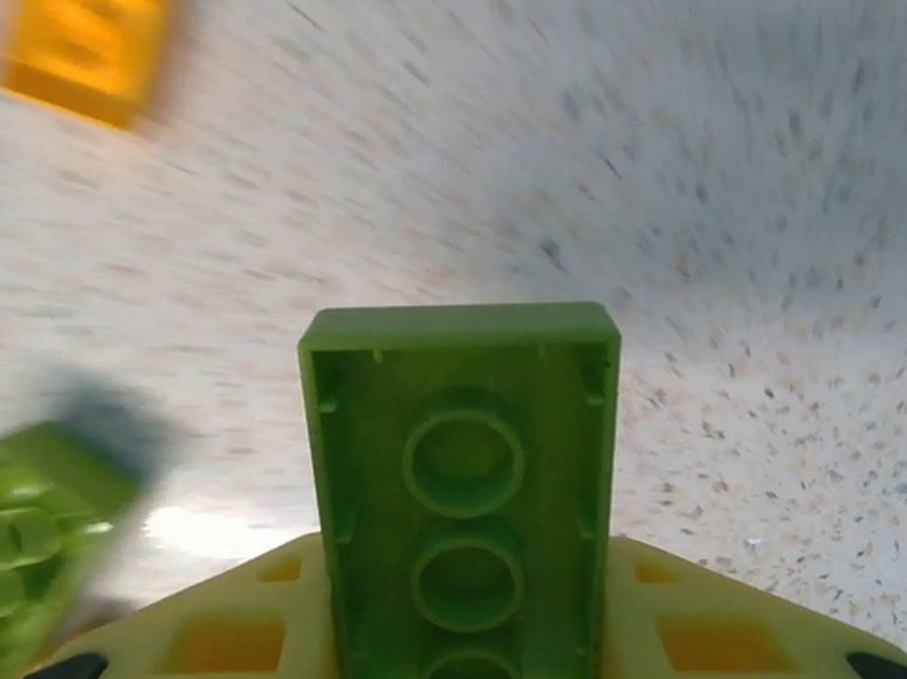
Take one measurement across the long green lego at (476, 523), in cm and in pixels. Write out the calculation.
Real size ≈ 3.1 cm
Edges: (323, 523), (607, 523)
Apparent size = 607 − 323 = 284 px
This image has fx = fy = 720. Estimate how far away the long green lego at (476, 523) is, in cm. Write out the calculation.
Distance from the camera = focal length × real size ÷ apparent size = 720 × 3.1 ÷ 284 = 7.9 cm
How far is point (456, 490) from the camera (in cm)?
8.0
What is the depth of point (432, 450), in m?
0.081
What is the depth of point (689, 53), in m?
0.153
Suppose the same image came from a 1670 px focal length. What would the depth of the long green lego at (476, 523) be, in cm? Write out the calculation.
Distance from the camera = focal length × real size ÷ apparent size = 1670 × 3.1 ÷ 284 = 18.2 cm
